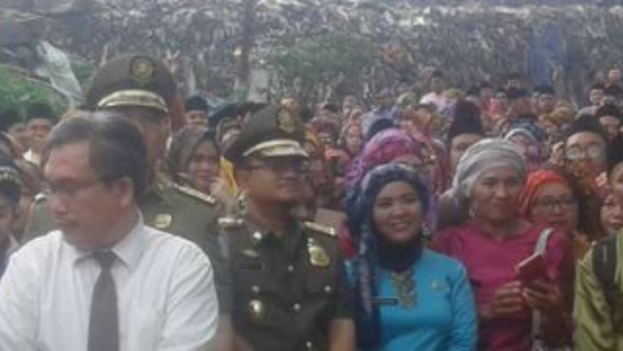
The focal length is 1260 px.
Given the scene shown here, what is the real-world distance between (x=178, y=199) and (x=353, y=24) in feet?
60.0

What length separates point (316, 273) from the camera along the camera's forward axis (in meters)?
3.72

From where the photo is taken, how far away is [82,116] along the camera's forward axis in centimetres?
314

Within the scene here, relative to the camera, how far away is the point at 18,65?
55.4 ft

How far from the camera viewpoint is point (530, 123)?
887 centimetres

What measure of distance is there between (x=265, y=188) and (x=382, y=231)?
0.40 m

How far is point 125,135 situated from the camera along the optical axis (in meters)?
3.08

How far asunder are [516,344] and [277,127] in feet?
3.32

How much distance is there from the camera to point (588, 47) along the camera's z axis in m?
24.3

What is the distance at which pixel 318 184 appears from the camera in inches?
232

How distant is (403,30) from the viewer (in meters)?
22.3

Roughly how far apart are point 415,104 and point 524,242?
882 centimetres

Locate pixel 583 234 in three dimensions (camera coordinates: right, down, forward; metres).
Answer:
(0.99, 0.22, 4.60)

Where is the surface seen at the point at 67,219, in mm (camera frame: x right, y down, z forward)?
(-580, 104, 2988)

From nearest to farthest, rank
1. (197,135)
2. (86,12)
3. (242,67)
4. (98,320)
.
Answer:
(98,320) < (197,135) < (242,67) < (86,12)

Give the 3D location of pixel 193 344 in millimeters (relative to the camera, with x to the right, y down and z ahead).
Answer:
(-277, 395, 2959)

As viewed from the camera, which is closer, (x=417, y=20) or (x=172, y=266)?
(x=172, y=266)

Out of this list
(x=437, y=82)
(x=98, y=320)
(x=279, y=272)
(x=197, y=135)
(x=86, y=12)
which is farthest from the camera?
(x=86, y=12)

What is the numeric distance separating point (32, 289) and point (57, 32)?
18.4 metres

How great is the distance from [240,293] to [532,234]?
106 cm

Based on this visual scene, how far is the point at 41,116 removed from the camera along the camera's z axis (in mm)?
7512

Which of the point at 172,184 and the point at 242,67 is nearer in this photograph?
the point at 172,184

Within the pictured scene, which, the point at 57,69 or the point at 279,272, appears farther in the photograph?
the point at 57,69
